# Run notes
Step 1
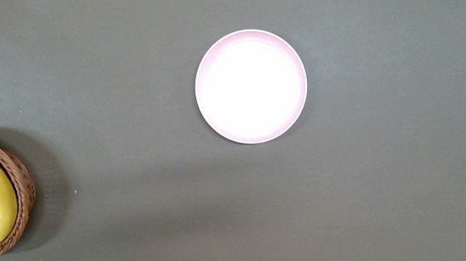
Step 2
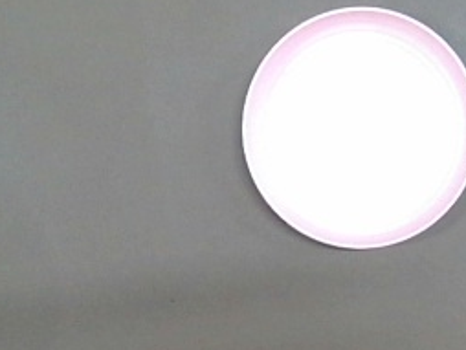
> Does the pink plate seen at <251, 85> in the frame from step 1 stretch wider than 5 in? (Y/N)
Y
